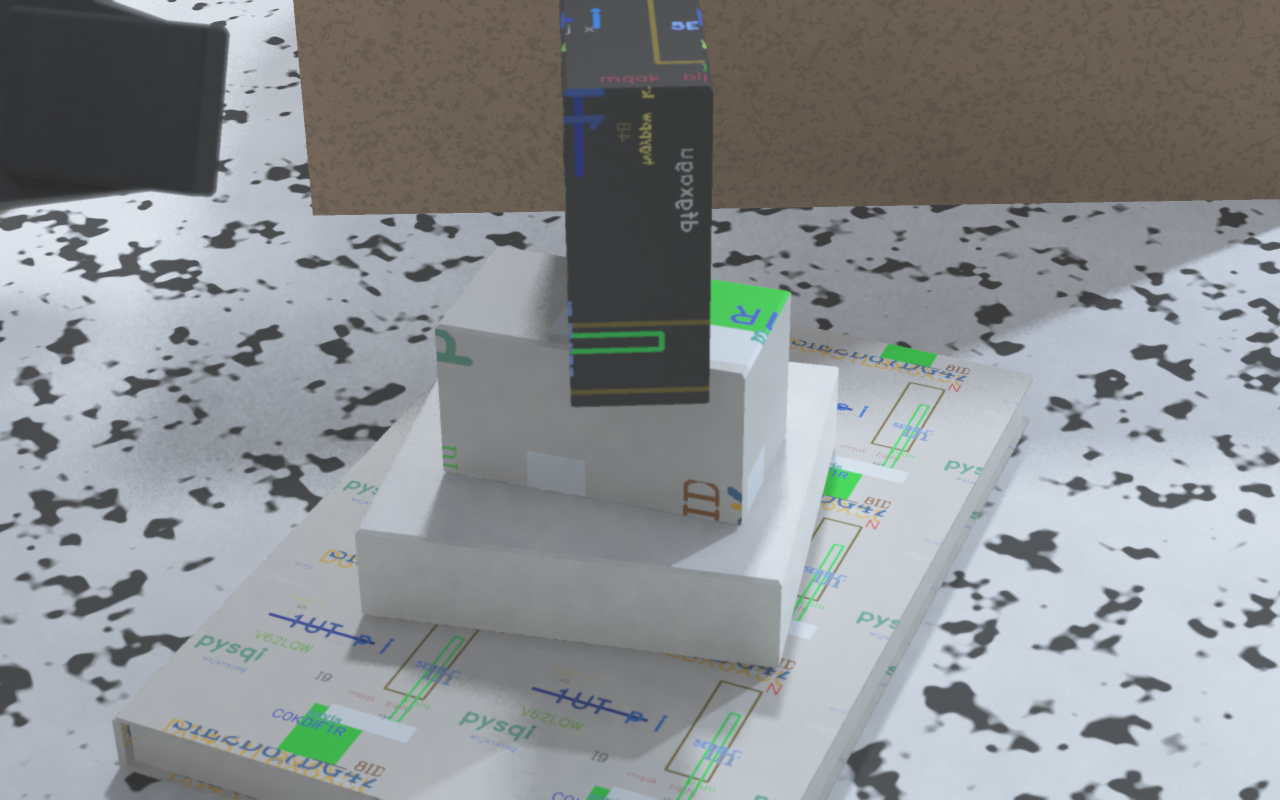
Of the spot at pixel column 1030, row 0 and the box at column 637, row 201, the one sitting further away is the spot at pixel column 1030, row 0.
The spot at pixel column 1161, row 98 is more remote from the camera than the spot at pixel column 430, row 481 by 0.163 metres.
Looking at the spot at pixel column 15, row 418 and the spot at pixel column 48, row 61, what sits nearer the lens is the spot at pixel column 48, row 61.
